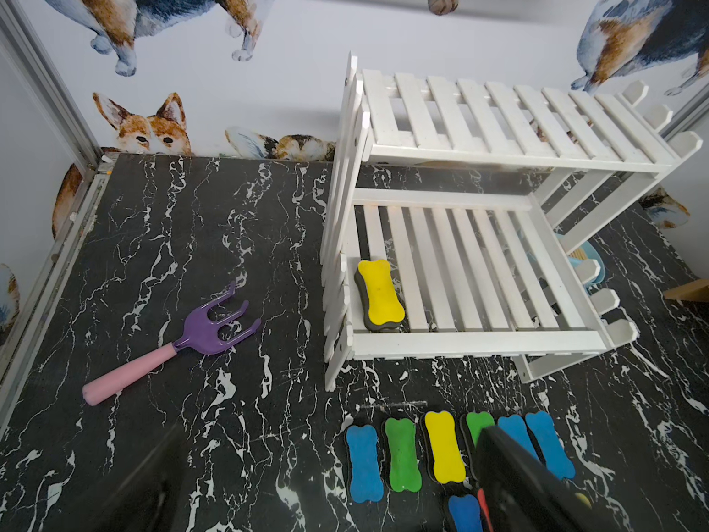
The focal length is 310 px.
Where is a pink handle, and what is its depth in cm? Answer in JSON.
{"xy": [124, 375], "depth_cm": 36.9}
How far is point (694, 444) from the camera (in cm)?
42.5
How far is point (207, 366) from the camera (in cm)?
40.2
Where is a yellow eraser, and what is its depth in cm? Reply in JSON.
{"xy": [384, 310], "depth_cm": 30.2}
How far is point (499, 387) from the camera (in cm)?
43.4
